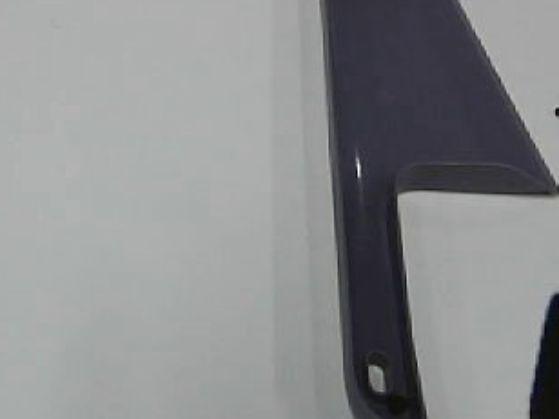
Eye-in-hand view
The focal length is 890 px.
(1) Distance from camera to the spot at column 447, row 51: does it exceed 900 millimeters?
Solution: no
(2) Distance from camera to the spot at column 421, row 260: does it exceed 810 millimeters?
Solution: no
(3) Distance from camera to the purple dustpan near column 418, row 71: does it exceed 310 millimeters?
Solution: yes
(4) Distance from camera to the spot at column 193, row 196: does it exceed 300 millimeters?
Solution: yes
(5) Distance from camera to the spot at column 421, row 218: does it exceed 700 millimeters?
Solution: no
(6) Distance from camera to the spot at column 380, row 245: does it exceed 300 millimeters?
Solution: yes
